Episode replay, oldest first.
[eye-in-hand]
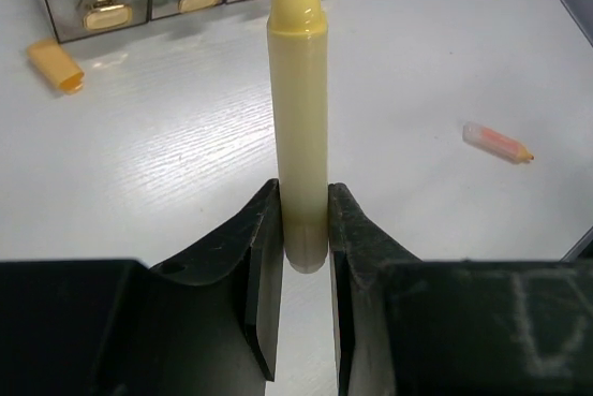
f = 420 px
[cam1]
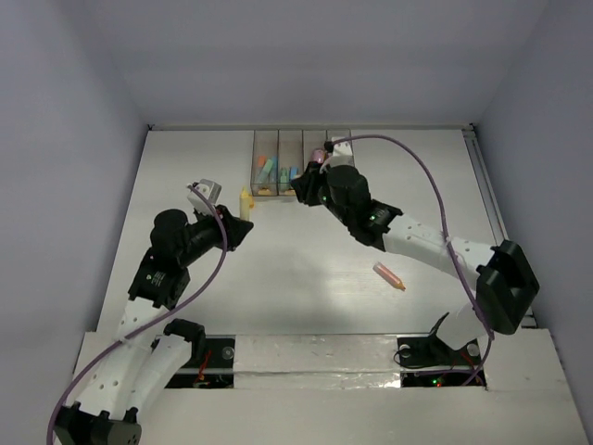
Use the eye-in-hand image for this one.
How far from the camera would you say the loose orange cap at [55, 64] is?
0.323 metres

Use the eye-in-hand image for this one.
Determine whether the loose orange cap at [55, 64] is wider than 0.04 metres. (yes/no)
No

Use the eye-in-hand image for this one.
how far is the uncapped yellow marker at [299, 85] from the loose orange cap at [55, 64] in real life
0.308 metres

